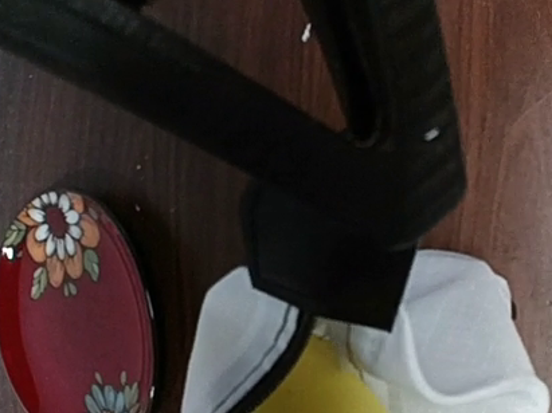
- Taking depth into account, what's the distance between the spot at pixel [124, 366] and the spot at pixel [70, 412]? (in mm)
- About 63 millimetres.
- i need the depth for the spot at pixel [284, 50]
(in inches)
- I'd say 8.1 inches.
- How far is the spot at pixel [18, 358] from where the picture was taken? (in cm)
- Approximately 25.9 centimetres.
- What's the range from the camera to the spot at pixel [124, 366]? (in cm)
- Close to 22.3 centimetres.
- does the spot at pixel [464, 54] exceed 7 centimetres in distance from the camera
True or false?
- true
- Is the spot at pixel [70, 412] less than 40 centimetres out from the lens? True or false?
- true
